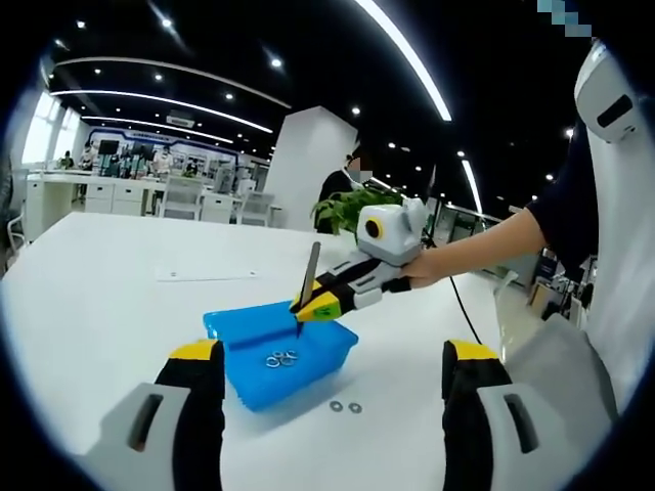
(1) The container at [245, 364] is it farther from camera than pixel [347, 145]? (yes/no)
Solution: No
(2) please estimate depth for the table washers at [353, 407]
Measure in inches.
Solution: 7.8
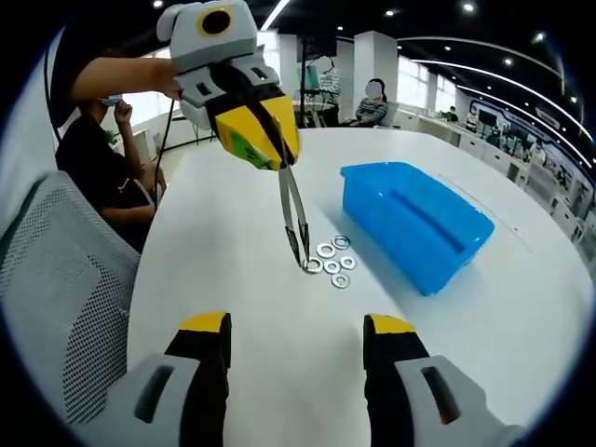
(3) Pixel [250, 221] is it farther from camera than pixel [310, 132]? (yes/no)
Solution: No
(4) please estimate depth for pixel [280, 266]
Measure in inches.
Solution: 7.0
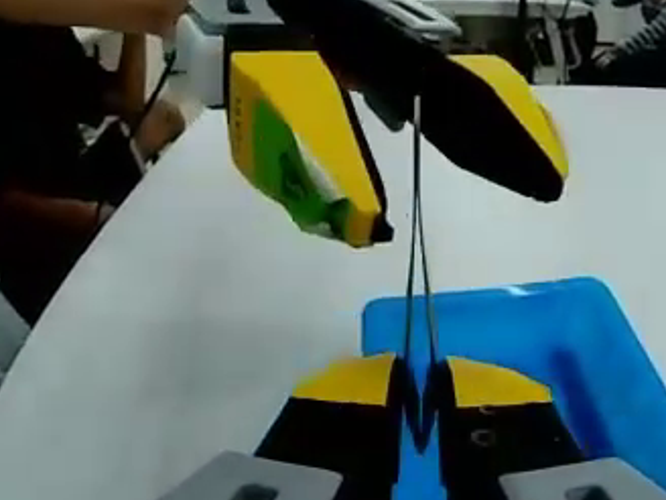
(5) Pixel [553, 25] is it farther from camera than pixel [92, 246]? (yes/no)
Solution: Yes
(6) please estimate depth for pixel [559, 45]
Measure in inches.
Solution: 69.7
